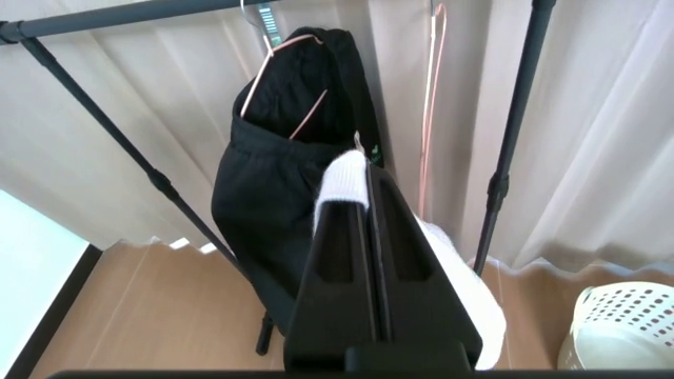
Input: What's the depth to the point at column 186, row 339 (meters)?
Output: 1.373 meters
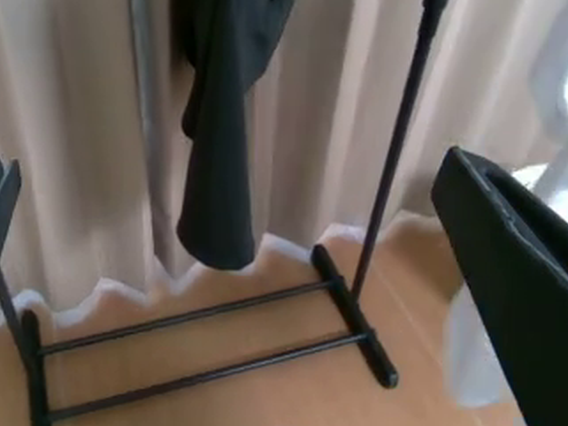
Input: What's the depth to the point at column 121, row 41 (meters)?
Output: 0.930 meters
